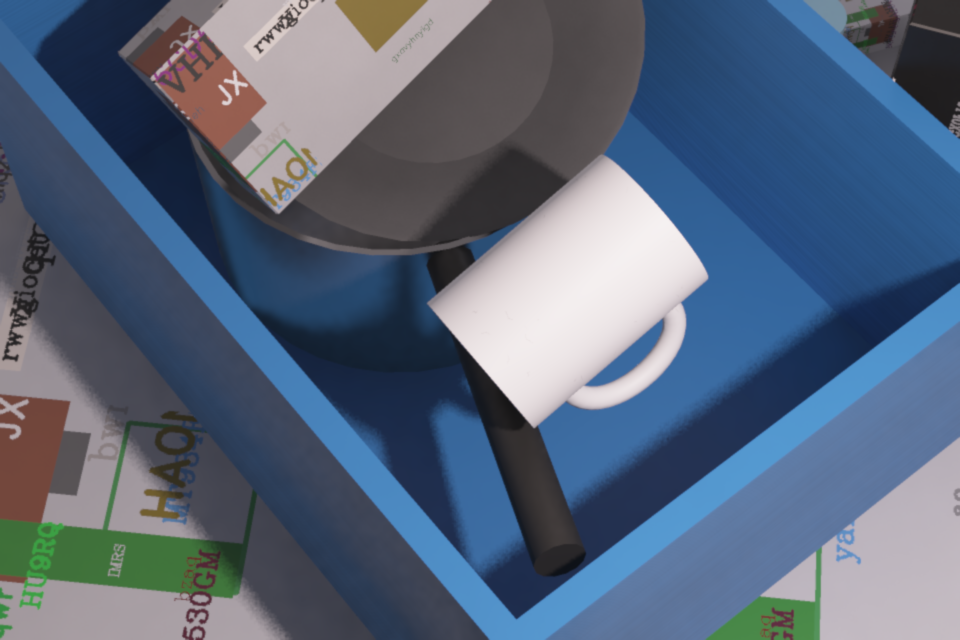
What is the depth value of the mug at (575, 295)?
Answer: The image puts the mug at (575, 295) at a depth of 0.76 m.
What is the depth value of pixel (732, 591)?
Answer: The image puts pixel (732, 591) at a depth of 0.87 m.
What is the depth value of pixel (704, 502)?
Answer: The image puts pixel (704, 502) at a depth of 0.75 m.
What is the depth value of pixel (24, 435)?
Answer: The image puts pixel (24, 435) at a depth of 0.96 m.
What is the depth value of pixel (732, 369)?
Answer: The image puts pixel (732, 369) at a depth of 0.97 m.
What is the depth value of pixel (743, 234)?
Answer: The image puts pixel (743, 234) at a depth of 1.01 m.
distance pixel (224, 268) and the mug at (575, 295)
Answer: The Euclidean distance from pixel (224, 268) to the mug at (575, 295) measures 0.30 m.
